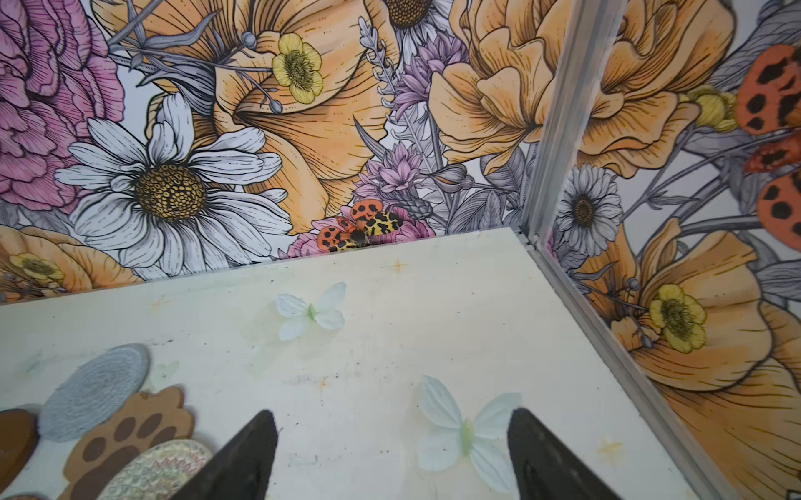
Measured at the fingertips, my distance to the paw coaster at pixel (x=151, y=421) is 34.7 cm.
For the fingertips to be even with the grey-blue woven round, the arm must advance 17.6 cm.
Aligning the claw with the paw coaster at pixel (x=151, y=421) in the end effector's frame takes 25.6 cm left and 18.8 cm down.
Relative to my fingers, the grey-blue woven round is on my left.
